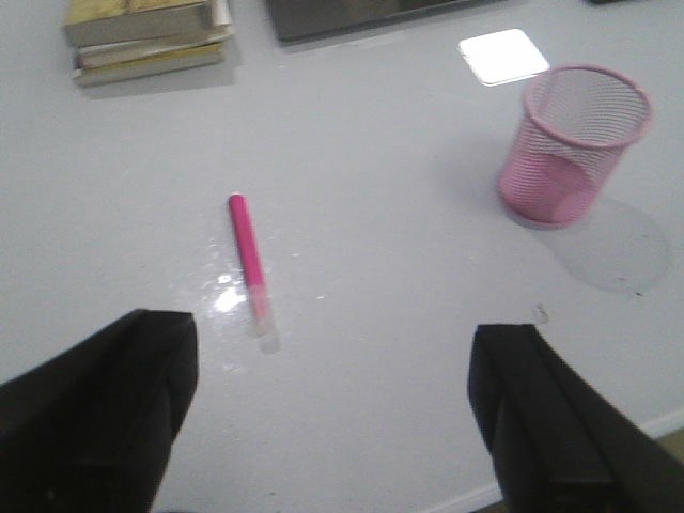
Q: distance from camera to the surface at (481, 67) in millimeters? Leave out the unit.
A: 556
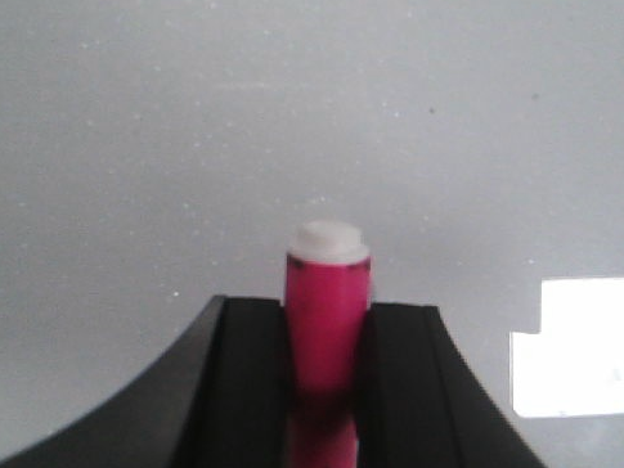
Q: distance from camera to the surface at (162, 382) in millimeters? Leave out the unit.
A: 87
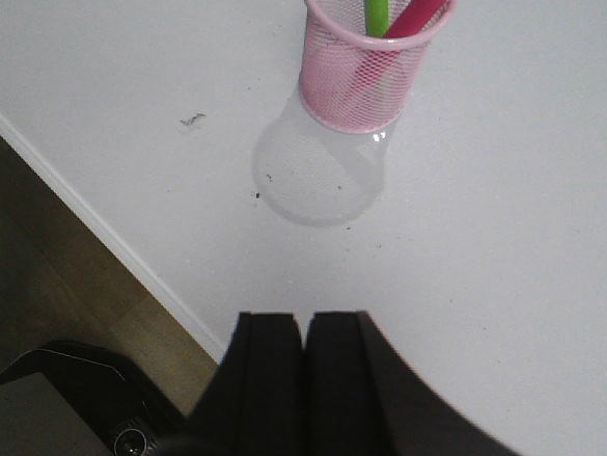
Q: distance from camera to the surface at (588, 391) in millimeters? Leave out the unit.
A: 317
